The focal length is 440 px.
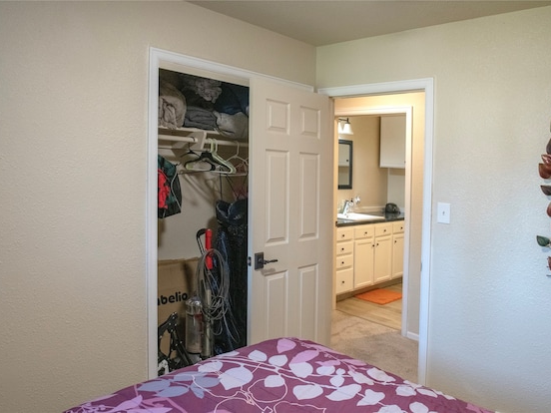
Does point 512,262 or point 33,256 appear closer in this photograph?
point 33,256

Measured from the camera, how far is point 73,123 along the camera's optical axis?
6.93 ft

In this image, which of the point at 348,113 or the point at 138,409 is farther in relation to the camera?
the point at 348,113

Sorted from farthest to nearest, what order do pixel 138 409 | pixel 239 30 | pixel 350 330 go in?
pixel 350 330 → pixel 239 30 → pixel 138 409

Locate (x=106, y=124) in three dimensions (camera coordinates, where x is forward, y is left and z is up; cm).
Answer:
(223, 85, 41)

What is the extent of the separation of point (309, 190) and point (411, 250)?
4.87ft

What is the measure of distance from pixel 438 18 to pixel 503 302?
68.9 inches

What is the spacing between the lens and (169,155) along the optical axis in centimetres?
319

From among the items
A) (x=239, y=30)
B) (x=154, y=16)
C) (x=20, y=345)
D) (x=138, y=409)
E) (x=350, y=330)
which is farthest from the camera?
(x=350, y=330)

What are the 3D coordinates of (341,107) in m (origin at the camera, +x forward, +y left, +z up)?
(4.53, -0.68, 1.01)

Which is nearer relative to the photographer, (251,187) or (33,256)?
(33,256)

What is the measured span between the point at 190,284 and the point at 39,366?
132 centimetres

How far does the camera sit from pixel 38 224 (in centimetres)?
202

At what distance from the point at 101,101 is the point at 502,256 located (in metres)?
2.40

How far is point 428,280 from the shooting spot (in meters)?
2.91

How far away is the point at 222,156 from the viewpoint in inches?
142

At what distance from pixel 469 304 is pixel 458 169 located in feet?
2.78

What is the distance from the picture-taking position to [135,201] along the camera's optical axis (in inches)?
92.9

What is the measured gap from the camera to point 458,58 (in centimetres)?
275

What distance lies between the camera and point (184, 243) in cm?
335

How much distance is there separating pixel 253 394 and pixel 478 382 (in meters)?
1.83

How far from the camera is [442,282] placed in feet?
9.40

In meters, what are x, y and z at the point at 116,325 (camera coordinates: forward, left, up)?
(2.32, 0.83, -0.62)
